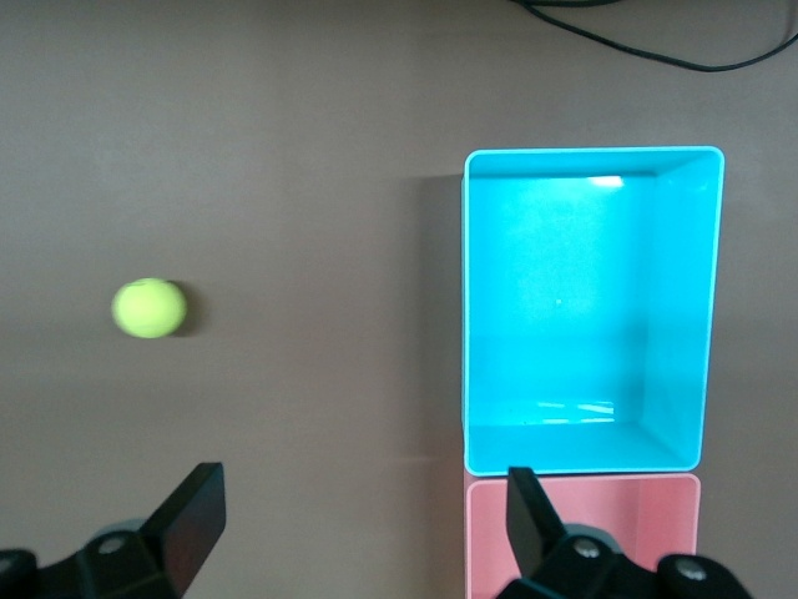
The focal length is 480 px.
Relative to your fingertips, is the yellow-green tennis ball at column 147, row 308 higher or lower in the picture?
The yellow-green tennis ball at column 147, row 308 is higher in the picture.

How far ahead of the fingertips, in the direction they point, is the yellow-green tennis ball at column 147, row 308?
Around 35.9 centimetres to go.

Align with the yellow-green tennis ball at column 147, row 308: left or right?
Confirmed: left.

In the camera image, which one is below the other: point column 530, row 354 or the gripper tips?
The gripper tips appear below point column 530, row 354 in the camera image.

